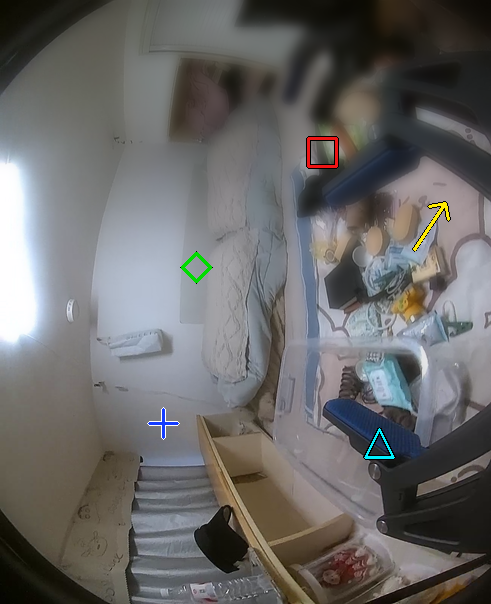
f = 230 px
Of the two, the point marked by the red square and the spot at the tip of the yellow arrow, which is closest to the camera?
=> the spot at the tip of the yellow arrow
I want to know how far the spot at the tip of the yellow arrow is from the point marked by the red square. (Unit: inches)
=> 16.6 inches
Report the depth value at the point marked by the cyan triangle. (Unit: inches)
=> 2.6 inches
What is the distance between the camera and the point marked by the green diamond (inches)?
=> 54.4 inches
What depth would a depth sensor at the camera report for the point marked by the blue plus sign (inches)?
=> 46.3 inches
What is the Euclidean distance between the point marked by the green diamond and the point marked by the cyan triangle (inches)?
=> 55.6 inches
